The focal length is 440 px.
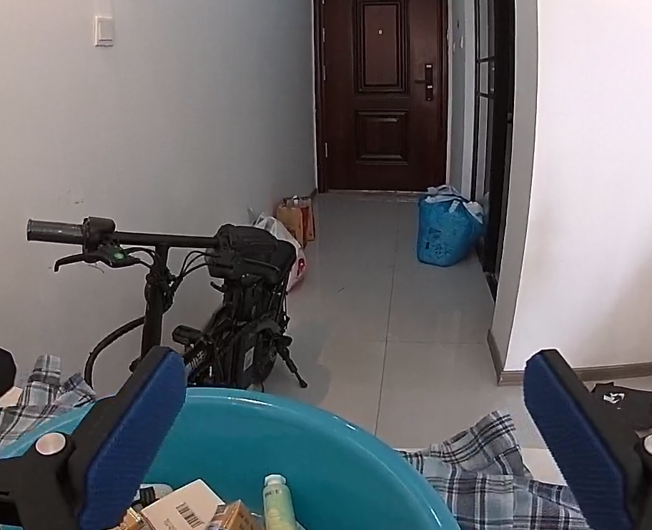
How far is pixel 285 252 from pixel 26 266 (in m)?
0.85

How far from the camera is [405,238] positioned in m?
3.02

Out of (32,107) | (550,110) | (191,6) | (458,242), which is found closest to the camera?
(32,107)

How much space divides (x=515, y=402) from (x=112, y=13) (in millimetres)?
1880

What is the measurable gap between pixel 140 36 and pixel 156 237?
91.3 cm

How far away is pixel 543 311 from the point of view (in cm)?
141.2

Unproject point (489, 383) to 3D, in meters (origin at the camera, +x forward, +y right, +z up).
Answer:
(1.576, 0.622, -0.465)

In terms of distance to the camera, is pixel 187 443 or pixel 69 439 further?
pixel 187 443

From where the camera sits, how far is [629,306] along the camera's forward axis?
4.391 ft

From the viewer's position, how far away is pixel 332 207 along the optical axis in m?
3.71

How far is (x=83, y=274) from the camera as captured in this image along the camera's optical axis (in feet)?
3.67

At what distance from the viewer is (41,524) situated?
5.2cm

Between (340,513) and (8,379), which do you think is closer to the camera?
(8,379)

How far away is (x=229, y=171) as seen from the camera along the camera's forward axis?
213.2 centimetres

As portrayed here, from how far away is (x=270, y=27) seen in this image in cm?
248.3

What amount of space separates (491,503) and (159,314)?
0.65 meters

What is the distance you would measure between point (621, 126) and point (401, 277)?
1.52 metres

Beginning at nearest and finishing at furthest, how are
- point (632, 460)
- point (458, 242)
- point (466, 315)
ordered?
point (632, 460) → point (466, 315) → point (458, 242)

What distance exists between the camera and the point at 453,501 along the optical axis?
12.98 inches

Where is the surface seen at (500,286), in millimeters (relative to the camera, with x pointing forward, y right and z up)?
(1671, 695, -94)

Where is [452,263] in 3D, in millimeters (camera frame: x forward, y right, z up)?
(2581, 763, 3)

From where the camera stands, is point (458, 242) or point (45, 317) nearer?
point (45, 317)

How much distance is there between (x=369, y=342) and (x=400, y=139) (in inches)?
98.43
